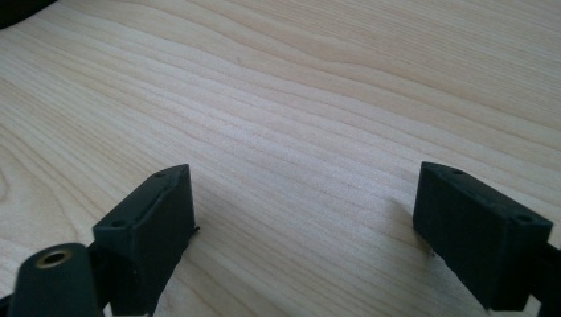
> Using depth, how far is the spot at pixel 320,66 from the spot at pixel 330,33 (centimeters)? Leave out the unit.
2.5
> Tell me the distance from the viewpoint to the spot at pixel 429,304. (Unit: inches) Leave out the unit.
3.7
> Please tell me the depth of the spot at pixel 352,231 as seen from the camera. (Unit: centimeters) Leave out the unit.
10.4
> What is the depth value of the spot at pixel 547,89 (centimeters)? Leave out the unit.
13.6
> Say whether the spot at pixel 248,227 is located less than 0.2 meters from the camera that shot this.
Yep.
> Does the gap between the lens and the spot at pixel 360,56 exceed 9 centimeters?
Yep.
